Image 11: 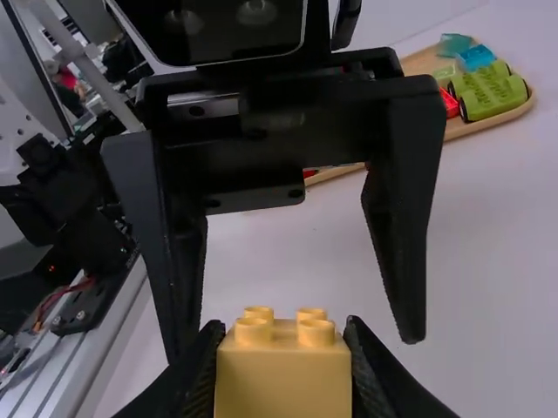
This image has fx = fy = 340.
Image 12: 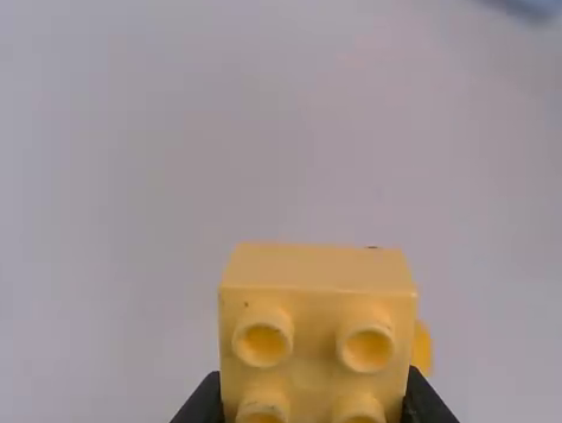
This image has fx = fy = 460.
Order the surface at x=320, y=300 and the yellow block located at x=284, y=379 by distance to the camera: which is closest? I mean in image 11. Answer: yellow block located at x=284, y=379
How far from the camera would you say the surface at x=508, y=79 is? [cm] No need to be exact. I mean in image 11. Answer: 35
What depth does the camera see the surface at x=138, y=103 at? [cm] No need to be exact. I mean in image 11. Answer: 13
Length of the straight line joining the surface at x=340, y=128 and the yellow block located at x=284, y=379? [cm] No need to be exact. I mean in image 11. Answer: 9
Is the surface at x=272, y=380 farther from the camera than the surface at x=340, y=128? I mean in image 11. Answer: no
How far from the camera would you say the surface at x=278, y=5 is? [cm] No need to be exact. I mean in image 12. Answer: 37
